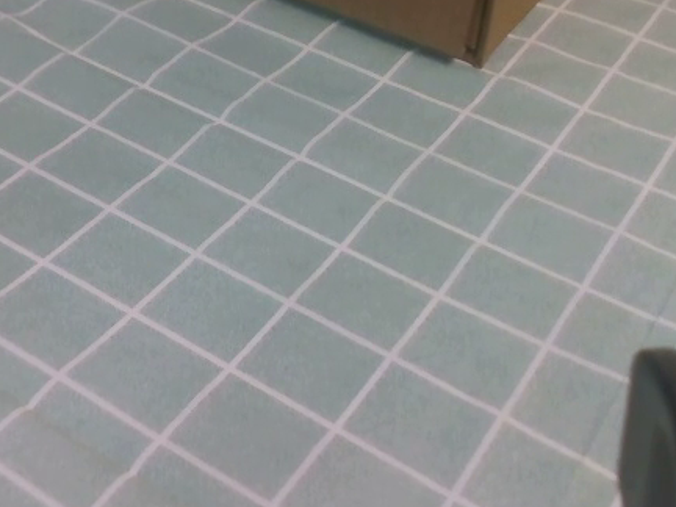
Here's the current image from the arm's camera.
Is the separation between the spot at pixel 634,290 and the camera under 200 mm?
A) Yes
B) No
B
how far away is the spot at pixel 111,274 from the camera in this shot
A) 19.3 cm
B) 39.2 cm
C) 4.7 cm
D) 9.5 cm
B
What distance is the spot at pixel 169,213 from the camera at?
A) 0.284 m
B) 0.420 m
B
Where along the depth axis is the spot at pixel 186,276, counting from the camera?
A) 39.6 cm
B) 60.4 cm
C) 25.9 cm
A
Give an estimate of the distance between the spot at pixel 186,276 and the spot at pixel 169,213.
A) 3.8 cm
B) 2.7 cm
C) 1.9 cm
A
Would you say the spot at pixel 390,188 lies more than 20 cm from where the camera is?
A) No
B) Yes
B
